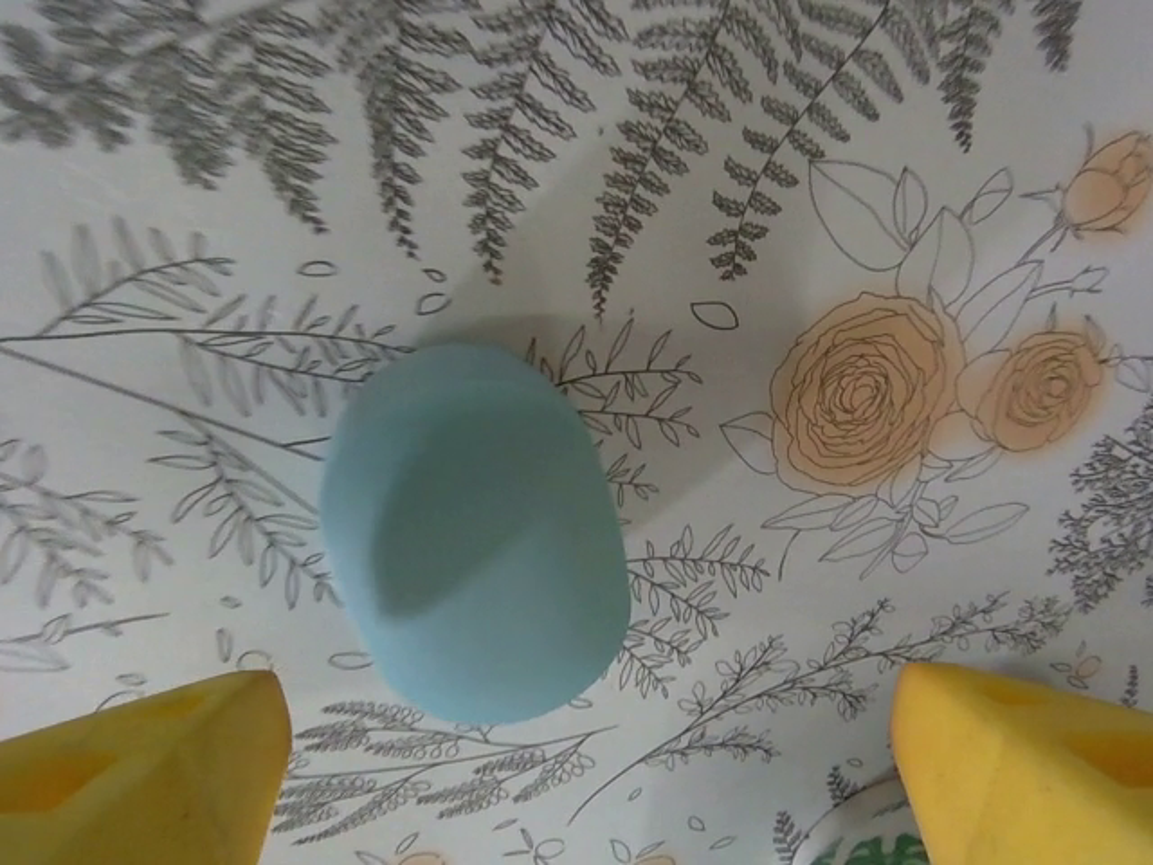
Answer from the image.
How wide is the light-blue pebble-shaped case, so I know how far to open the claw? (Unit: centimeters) approximately 4.1 centimetres
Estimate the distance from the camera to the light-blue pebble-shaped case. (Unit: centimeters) approximately 9.6 centimetres
